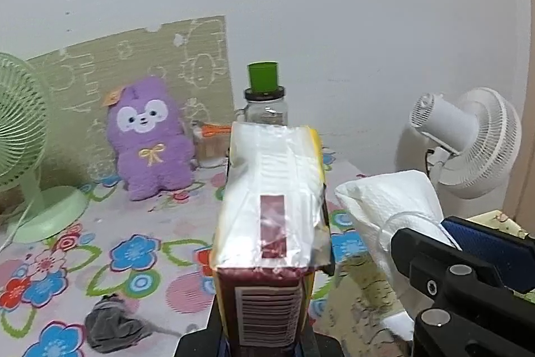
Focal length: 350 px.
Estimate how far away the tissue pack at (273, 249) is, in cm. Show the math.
Physical size ~ 2.3 cm
Opposite edges: (212, 245), (330, 254)
Size in the image = sqrt((330 - 212)**2 + (254 - 245)**2) = 118 px
Depth = focal length * physical size / size in the image = 350 * 2.3 / 118 = 6.8 cm
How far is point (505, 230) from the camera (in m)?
0.277
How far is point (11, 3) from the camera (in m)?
0.437
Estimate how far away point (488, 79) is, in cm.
86.7
